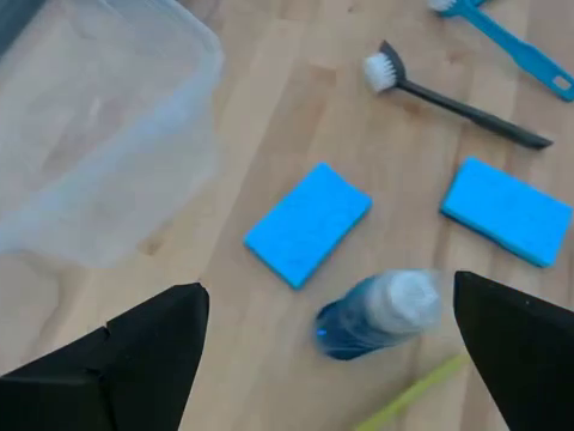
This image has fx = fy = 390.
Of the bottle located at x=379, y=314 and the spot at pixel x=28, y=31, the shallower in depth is the bottle located at x=379, y=314.
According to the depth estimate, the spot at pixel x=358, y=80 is 41.2 centimeters from the camera.
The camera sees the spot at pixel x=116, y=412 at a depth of 6.3 centimeters.
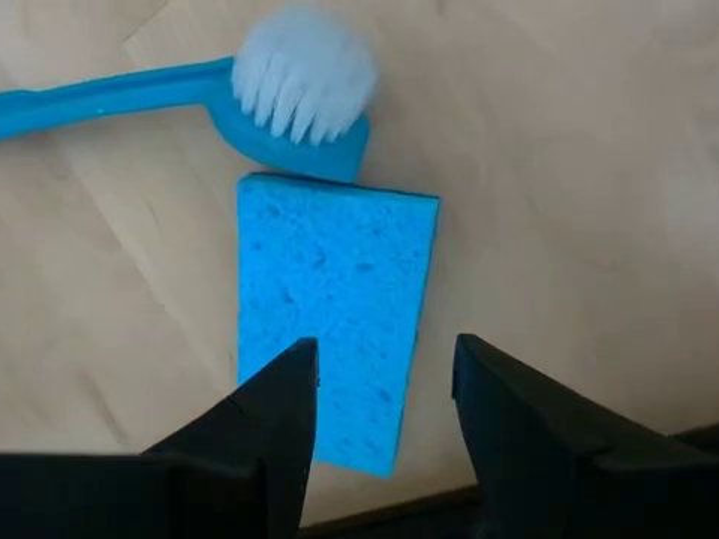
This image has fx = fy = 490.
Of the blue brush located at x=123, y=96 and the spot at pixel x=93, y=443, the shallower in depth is the blue brush located at x=123, y=96.
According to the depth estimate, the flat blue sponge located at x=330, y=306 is 16.2 centimeters from the camera.
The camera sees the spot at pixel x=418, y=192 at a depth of 15.8 centimeters.
